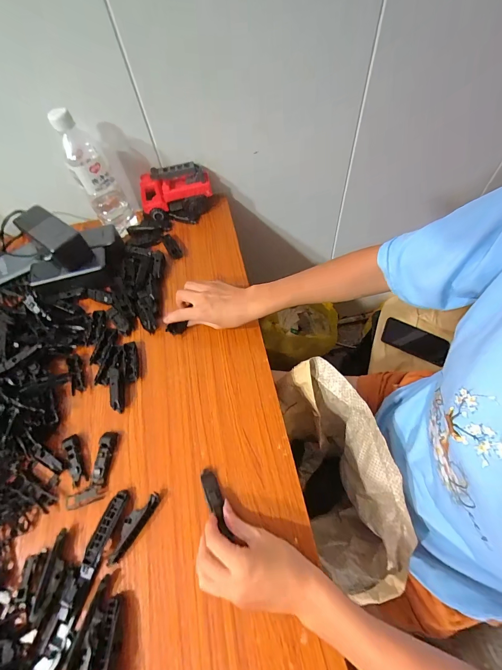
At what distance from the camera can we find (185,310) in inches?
17.40

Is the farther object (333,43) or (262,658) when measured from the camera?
(333,43)

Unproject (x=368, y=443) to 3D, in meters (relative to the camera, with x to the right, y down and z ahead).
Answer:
(0.175, 0.162, 0.443)

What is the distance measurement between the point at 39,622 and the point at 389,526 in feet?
1.36

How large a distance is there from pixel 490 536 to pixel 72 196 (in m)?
0.87

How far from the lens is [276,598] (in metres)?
0.28

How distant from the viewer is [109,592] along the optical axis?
0.32m

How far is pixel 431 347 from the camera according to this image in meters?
0.90

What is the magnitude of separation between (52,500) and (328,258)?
31.83 inches

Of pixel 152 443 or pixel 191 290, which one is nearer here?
pixel 152 443

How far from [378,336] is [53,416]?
73.8cm

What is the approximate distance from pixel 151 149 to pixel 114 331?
37.3cm

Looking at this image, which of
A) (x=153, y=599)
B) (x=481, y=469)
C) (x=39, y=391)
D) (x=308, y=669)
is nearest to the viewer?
(x=481, y=469)

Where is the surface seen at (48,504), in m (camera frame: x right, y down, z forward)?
(-0.254, 0.212, 0.373)

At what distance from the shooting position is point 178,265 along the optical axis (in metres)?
0.57

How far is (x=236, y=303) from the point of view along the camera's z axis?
1.397ft

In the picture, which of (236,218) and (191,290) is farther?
(236,218)

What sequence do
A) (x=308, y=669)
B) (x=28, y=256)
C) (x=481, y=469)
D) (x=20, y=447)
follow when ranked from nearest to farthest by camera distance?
(x=481, y=469) → (x=308, y=669) → (x=20, y=447) → (x=28, y=256)

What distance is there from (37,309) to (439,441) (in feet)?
1.95

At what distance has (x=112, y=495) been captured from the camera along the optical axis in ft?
1.23

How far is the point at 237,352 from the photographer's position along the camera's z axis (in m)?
0.46

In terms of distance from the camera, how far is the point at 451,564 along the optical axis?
0.35 meters

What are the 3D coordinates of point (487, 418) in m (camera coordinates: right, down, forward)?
(0.196, 0.069, 0.246)
